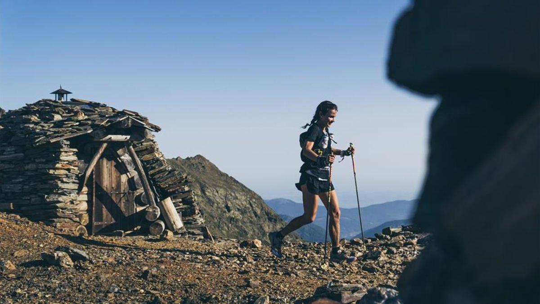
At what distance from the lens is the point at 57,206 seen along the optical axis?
15523mm

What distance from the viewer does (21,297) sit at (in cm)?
823

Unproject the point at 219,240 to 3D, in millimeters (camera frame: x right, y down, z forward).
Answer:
(-1451, 2528, 15945)

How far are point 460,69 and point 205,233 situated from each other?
15.2 meters

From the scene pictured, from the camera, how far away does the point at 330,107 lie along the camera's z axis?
9.88 m

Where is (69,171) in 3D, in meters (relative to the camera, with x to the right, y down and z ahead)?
(-5.85, 0.58, 16.22)

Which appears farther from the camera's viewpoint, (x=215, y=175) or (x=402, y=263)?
(x=215, y=175)

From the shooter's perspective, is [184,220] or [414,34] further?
[184,220]

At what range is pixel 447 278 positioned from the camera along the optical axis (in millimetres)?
2770

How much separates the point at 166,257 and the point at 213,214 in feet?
94.5

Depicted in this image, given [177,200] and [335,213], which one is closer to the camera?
[335,213]

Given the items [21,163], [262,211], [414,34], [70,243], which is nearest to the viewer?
[414,34]

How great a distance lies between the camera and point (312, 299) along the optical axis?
307 inches

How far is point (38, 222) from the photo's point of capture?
1535 cm

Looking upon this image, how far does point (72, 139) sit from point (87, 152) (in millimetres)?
570

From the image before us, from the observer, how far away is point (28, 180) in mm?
16078

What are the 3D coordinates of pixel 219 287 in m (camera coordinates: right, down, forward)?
(-0.77, 2.08, 8.59)

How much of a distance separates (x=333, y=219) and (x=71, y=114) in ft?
35.9

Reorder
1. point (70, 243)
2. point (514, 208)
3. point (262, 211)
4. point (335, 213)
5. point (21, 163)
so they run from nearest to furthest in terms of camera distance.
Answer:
point (514, 208)
point (335, 213)
point (70, 243)
point (21, 163)
point (262, 211)

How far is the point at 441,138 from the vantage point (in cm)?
277

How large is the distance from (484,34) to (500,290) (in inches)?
43.5

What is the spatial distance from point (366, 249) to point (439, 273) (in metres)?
9.77

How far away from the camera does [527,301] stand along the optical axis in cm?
232
